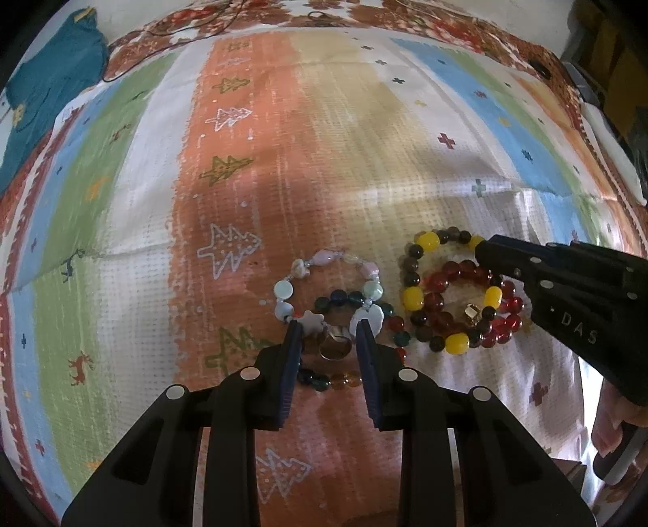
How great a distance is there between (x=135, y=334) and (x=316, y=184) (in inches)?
6.07

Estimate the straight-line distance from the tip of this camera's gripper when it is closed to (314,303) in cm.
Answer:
1.7

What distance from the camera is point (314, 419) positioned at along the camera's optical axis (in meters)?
0.114

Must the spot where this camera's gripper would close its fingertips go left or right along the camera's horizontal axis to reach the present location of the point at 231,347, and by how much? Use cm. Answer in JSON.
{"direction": "left", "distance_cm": 5.2}

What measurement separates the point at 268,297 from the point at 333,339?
0.044 m

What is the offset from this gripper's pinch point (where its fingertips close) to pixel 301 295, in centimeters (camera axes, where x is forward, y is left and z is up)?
(0.8, 1.5, 1.9)

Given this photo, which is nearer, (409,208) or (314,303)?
(314,303)

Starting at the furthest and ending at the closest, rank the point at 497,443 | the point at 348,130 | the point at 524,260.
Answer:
the point at 348,130, the point at 524,260, the point at 497,443

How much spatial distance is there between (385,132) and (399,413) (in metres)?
0.199

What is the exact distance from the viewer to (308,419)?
114 mm

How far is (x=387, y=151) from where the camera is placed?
0.175 m

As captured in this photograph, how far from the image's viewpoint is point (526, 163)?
199 mm

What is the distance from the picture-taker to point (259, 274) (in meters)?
0.141

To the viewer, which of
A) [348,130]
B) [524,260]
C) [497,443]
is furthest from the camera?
[348,130]

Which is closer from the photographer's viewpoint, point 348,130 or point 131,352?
point 131,352

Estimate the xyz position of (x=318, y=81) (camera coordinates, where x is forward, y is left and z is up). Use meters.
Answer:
(0.211, 0.011, 0.198)

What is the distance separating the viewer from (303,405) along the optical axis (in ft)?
0.382

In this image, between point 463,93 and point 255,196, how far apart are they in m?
0.308

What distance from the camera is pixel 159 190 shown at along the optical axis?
5.96 inches

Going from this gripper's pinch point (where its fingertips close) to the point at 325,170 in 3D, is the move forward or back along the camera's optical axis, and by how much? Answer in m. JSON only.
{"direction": "forward", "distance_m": 0.035}

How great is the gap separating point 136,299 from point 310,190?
0.447ft

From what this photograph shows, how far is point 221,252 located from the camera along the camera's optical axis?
14.2cm

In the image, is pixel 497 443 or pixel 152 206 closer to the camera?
pixel 497 443

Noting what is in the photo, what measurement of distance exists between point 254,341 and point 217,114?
7.89 inches

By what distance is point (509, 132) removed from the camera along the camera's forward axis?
8.65 inches

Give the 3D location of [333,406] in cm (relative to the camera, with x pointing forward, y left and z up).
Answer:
(11.8, -0.3, -7.4)

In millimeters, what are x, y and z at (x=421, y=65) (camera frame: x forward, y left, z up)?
(257, -138, 296)
